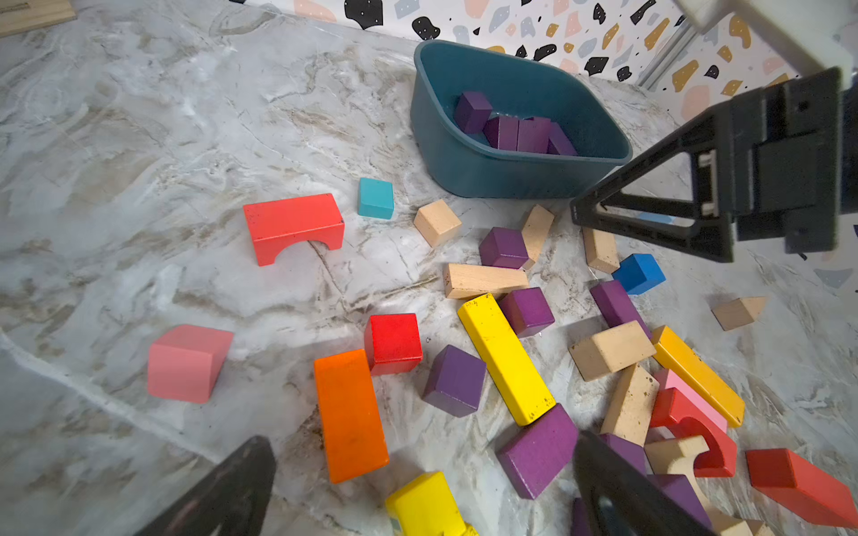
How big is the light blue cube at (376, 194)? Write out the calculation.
Physical size ≈ 3.1 cm
Edges: (374, 217), (378, 180)
Size in pixels = √((378 - 374)² + (217 - 180)²) = 37 px
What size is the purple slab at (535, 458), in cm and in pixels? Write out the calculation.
Physical size ≈ 5.8 cm
Edges: (509, 479), (576, 427)
Size in pixels = √((576 - 509)² + (479 - 427)²) = 85 px
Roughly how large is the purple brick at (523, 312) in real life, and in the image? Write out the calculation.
Physical size ≈ 3.3 cm
Edges: (509, 321), (546, 299)
Size in pixels = √((546 - 509)² + (321 - 299)²) = 43 px
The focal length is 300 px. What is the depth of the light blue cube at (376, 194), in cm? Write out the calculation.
Distance from the camera = focal length · physical size / size in pixels = 300 · 3.1 / 37 = 25.1 cm
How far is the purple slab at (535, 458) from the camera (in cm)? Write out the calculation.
Distance from the camera = focal length · physical size / size in pixels = 300 · 5.8 / 85 = 20.5 cm
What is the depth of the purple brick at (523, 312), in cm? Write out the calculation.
Distance from the camera = focal length · physical size / size in pixels = 300 · 3.3 / 43 = 23.0 cm
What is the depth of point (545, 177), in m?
0.297
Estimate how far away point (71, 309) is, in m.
0.161
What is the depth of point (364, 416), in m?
0.158
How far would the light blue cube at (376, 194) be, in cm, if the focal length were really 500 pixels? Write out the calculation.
Distance from the camera = focal length · physical size / size in pixels = 500 · 3.1 / 37 = 41.9 cm
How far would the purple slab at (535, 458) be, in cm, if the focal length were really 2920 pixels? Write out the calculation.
Distance from the camera = focal length · physical size / size in pixels = 2920 · 5.8 / 85 = 199.2 cm
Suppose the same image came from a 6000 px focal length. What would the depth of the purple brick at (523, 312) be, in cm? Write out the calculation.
Distance from the camera = focal length · physical size / size in pixels = 6000 · 3.3 / 43 = 460.5 cm
